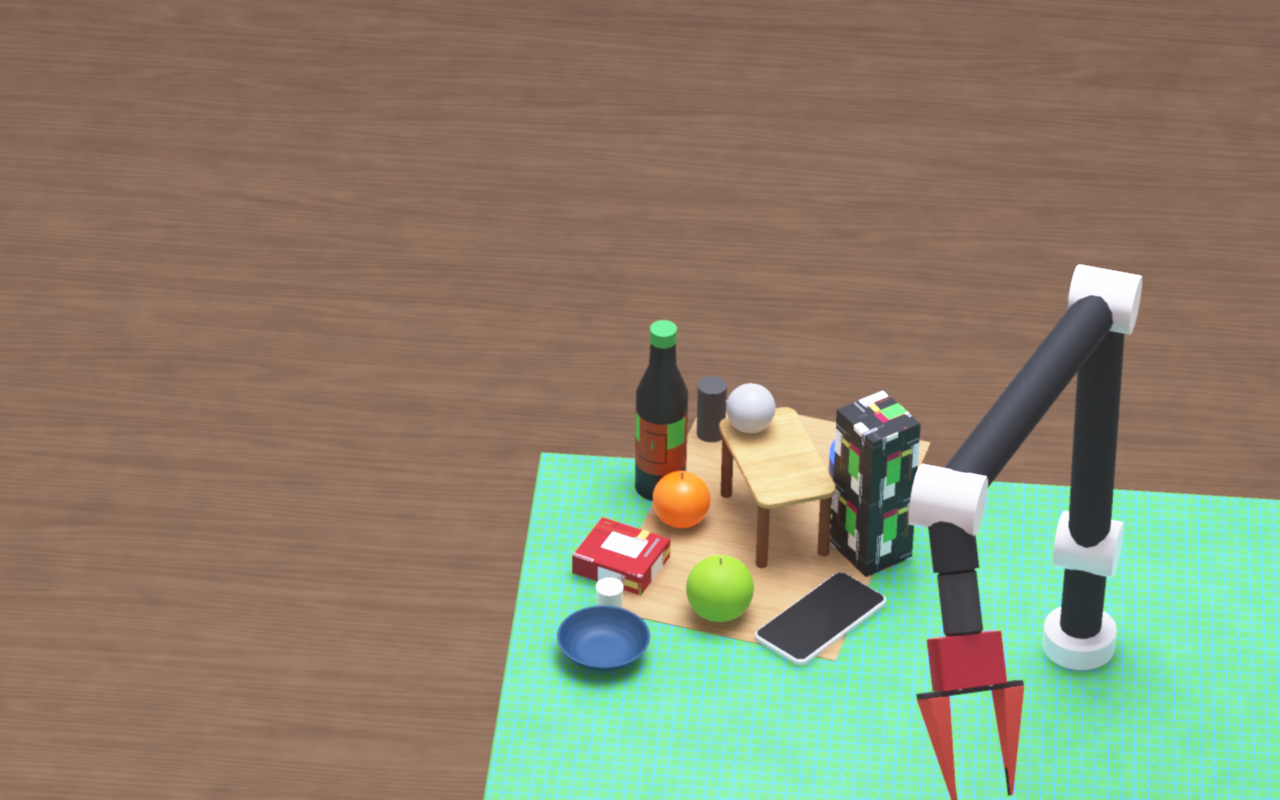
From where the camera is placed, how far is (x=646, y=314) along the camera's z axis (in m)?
7.119

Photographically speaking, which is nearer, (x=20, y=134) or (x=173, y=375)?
(x=173, y=375)

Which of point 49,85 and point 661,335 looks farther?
point 49,85

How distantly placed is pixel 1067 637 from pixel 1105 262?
2.235 meters

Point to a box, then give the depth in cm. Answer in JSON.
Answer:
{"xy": [621, 555], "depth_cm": 518.2}

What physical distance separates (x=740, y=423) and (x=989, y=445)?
675mm

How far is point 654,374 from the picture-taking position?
5.205 metres

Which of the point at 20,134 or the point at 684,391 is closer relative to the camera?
the point at 684,391

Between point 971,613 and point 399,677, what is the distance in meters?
2.031

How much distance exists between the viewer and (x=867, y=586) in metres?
5.176

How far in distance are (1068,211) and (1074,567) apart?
7.877ft

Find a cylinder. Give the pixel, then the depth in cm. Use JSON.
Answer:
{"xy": [609, 592], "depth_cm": 513.0}

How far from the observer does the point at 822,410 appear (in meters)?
6.936

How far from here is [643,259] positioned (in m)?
7.232

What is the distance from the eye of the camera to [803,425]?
5255 mm

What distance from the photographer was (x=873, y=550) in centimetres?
518.1

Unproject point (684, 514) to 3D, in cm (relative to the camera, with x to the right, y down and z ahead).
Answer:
(5.1, 13.1, 522.9)

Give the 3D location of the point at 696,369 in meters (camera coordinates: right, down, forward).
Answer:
(0.087, -0.047, 7.011)

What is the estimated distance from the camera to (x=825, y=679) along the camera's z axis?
506.6cm
